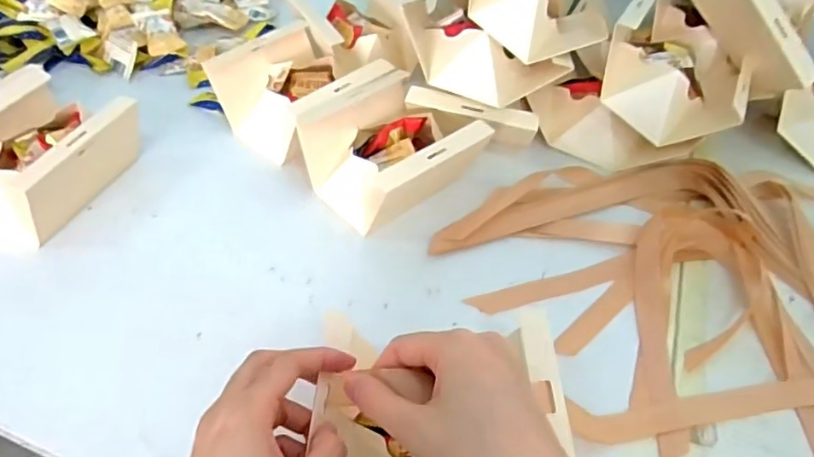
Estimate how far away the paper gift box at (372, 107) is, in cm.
53.0
